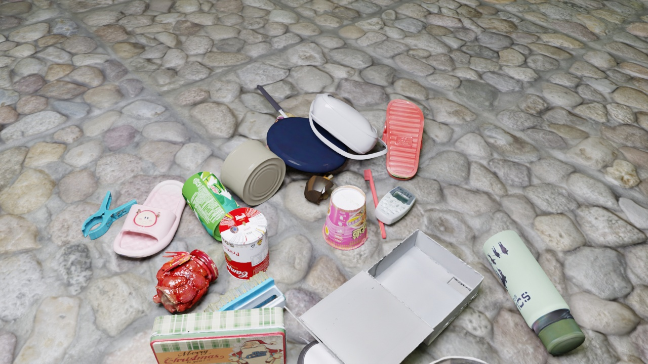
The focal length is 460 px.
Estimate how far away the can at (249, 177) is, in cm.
102.2
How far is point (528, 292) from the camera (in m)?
0.81
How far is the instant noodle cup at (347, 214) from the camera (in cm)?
95.1
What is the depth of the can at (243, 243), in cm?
88.5
